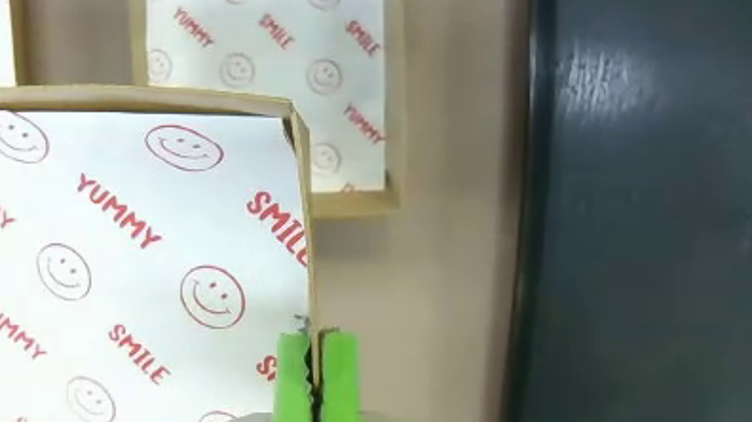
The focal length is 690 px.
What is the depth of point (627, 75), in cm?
32.4
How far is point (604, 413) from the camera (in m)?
0.38
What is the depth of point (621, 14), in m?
0.32
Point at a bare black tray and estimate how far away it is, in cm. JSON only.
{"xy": [713, 316], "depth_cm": 35.1}
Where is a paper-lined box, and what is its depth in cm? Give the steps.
Pixel: (278, 6)
Edges: (135, 71), (403, 62)
Apparent size = √((403 − 135)² + (71 − 62)²) = 268 px
Physical size ≈ 14.3 cm
Distance = focal length × physical size / apparent size = 690 × 14.3 / 268 = 36.8 cm
